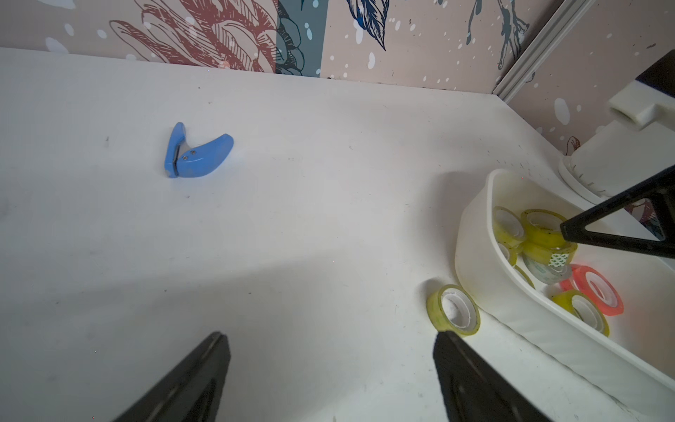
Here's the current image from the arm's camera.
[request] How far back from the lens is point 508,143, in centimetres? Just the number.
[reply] 50
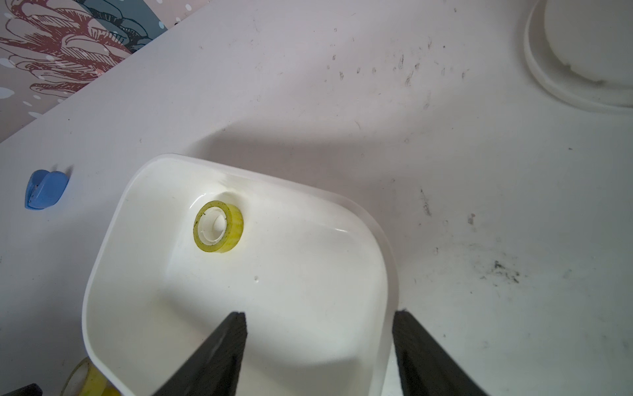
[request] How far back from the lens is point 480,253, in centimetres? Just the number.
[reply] 16
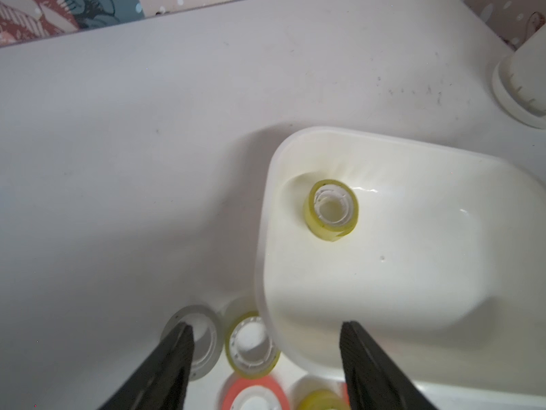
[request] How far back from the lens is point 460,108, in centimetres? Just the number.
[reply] 31
